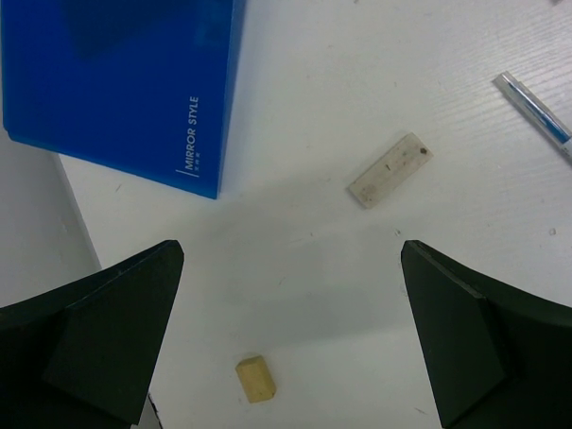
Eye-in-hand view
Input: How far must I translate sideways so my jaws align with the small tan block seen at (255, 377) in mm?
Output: Approximately 33 millimetres to the left.
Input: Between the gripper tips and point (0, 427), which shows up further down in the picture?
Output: Point (0, 427) is further down in the picture.
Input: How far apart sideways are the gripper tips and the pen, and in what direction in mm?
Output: Something like 144 millimetres to the right.
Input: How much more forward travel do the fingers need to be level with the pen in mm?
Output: Approximately 94 millimetres.
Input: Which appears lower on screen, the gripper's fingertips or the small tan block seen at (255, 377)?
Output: In the photo, the small tan block seen at (255, 377) appears lower than the gripper's fingertips.
